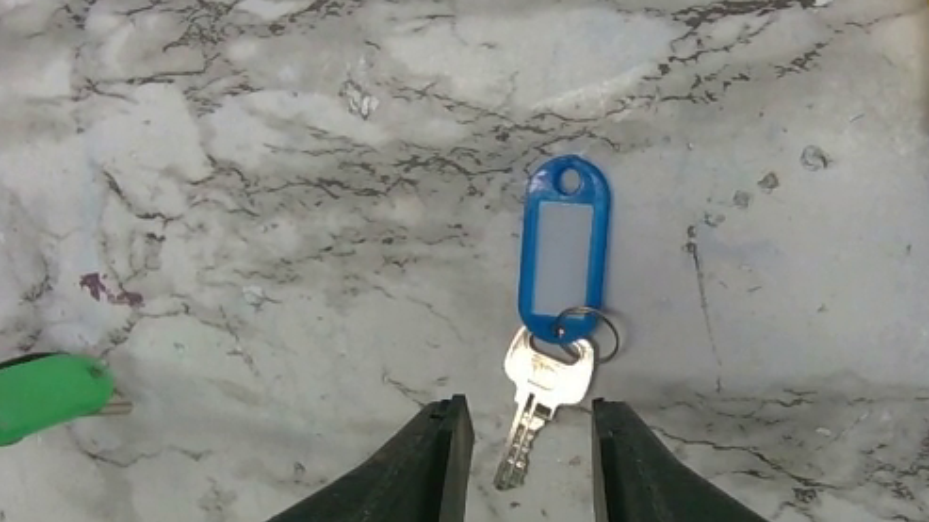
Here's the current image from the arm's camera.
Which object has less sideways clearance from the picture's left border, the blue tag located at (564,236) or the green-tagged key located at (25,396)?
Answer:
the green-tagged key
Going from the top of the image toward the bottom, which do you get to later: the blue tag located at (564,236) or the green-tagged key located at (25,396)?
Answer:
the green-tagged key
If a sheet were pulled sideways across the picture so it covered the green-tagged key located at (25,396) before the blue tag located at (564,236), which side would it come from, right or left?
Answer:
left
